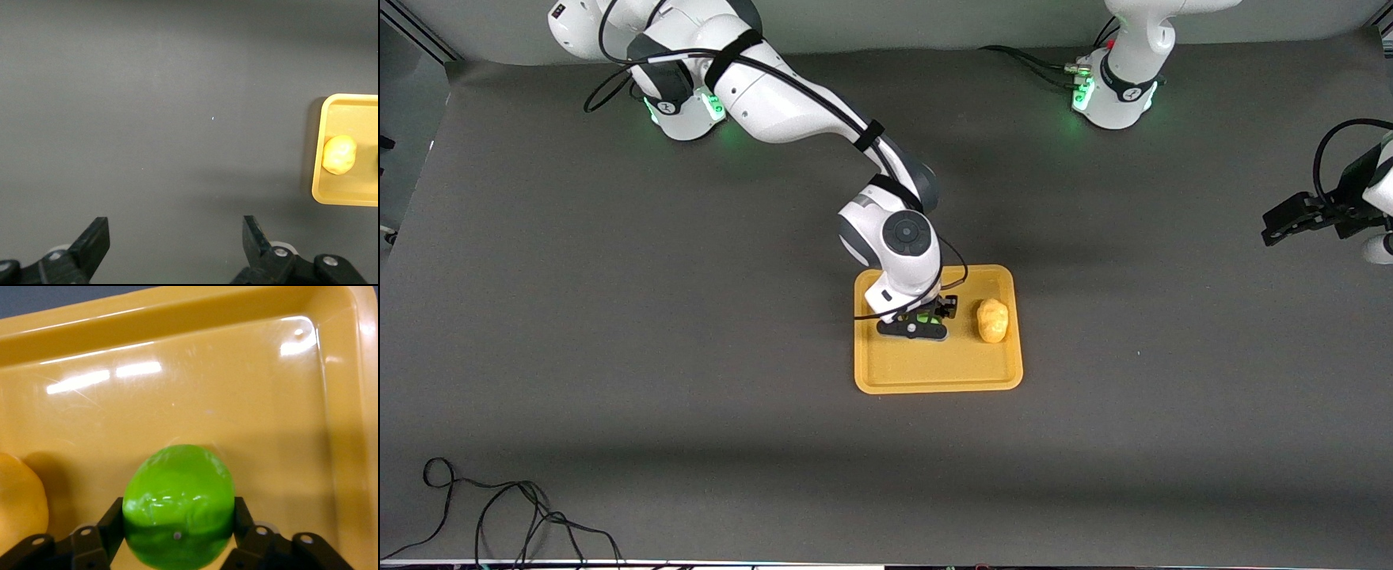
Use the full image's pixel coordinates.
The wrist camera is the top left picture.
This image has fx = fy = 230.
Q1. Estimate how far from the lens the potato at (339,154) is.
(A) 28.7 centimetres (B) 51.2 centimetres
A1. B

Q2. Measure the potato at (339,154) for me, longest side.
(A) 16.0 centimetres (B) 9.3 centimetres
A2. B

